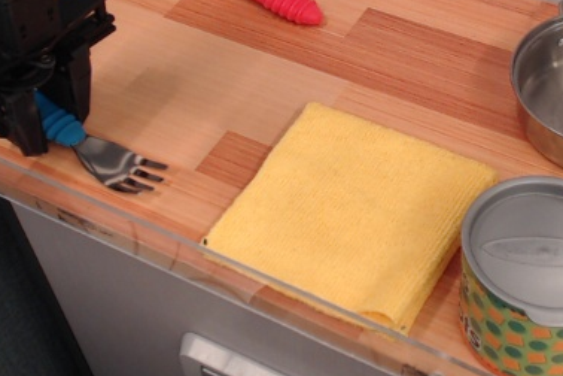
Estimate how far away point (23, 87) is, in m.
0.433
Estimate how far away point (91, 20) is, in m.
0.472
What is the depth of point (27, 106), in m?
0.439
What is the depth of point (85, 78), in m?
0.467
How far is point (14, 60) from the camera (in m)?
0.421
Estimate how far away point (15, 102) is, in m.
0.430
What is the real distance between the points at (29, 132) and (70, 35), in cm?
5.2
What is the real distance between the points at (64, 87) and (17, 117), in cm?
4.0
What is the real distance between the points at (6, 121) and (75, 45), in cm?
5.0
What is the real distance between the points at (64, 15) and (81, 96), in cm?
4.7
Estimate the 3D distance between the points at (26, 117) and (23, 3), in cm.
6.2
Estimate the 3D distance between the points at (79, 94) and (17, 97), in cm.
4.4
